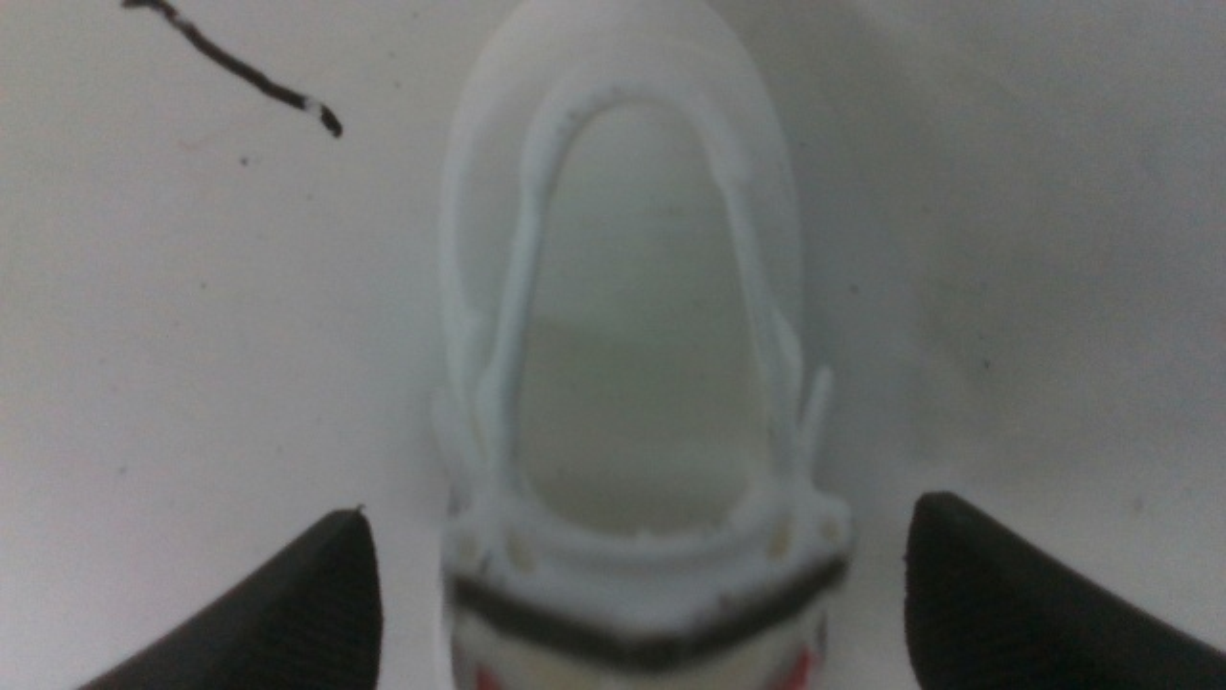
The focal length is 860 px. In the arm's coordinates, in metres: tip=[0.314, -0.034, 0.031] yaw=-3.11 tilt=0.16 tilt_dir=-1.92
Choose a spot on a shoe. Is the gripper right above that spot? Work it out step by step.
Shoe: pixel (633, 365)
Where the gripper would land: (649, 557)
Offset right in the image ≈ 0.000 m
Offset up in the image ≈ 0.023 m
Image right, in the arm's axes = (cos(yaw), sin(yaw)) = (cos(-3.11), sin(-3.11)) = (-1.000, -0.032)
Image up, in the arm's axes = (-sin(yaw), cos(yaw)) = (0.032, -1.000)
Move = offset right × image right + offset up × image up = 0.000 × (-1.000, -0.032) + 0.023 × (0.032, -1.000) = (0.001, -0.023) m
Target = tip + move = (0.314, -0.034) + (0.001, -0.023) = (0.315, -0.057) m
Length of the move = √(0.001² + (-0.023)²) = 0.023 m
Lined up (within 0.02 m)? 0.023 ≥ 0.02, so no
